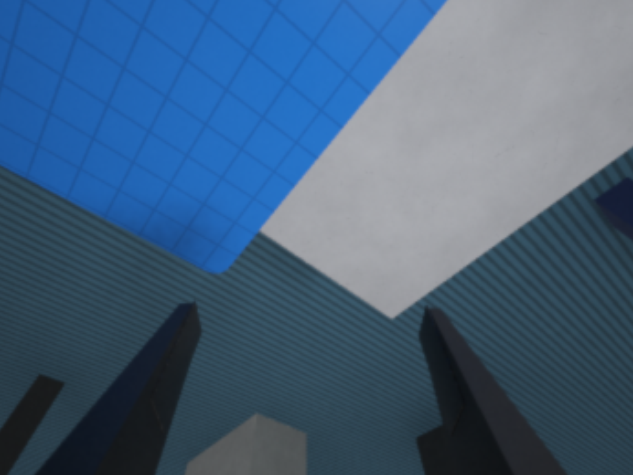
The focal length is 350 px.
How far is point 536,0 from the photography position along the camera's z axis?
241 mm

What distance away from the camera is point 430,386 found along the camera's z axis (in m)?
1.91

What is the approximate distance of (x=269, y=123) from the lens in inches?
11.14

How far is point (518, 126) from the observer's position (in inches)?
11.36

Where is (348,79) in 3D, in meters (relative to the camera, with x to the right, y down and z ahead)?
(0.025, -0.119, 0.266)

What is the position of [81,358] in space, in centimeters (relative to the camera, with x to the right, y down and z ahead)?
(-114.1, 59.5, 170.8)

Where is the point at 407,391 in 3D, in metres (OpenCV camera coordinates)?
(0.515, 0.872, 1.935)

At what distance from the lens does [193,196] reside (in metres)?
0.32

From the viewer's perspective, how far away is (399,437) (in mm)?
2223

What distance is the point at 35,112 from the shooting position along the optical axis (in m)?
0.28

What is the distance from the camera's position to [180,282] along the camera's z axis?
4.755 feet

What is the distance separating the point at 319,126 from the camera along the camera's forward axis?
0.28m
